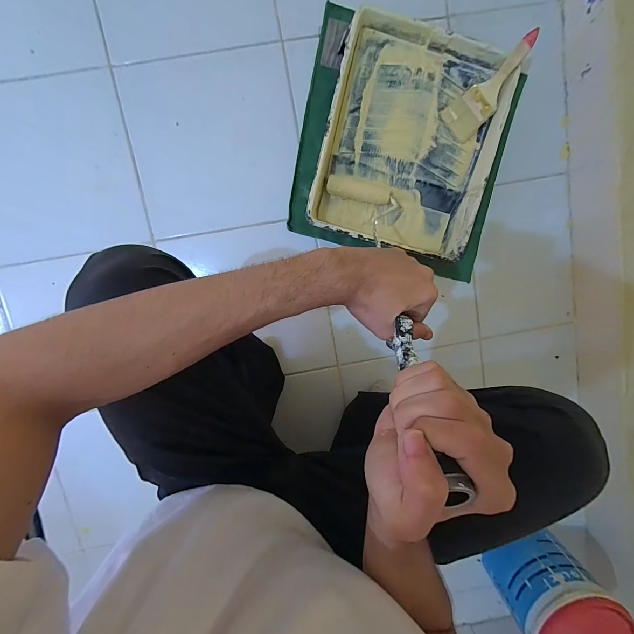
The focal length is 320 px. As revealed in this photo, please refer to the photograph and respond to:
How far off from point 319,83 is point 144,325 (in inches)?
21.65

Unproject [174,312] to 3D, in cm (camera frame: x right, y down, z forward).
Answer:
(-10.4, -0.3, 23.6)

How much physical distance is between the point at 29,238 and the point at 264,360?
512mm

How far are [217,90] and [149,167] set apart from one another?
182mm

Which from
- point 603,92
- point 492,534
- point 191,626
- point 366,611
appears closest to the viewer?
point 191,626

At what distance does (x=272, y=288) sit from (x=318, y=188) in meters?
0.339

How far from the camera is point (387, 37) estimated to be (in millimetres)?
520

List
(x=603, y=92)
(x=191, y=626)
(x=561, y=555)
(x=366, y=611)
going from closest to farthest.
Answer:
(x=191, y=626) < (x=366, y=611) < (x=603, y=92) < (x=561, y=555)

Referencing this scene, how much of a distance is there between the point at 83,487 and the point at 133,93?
783mm

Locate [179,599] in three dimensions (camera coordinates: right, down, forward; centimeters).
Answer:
(-9.3, 19.0, 21.6)

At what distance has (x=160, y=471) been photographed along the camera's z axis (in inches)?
15.89

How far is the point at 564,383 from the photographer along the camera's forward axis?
661mm

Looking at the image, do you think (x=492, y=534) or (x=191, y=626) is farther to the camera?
(x=492, y=534)

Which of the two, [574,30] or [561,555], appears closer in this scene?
[574,30]

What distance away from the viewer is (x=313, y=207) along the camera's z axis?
1.750 feet

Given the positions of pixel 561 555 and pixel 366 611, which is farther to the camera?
pixel 561 555

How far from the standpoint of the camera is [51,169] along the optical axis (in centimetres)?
60.0

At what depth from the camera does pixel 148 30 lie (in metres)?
0.566

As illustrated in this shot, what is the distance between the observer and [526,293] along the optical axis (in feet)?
2.092

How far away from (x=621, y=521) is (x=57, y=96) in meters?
1.322

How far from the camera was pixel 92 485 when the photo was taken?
0.704 meters

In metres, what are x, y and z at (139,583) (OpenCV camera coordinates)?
(-0.123, 0.186, 0.224)

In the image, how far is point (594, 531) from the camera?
68.2 cm
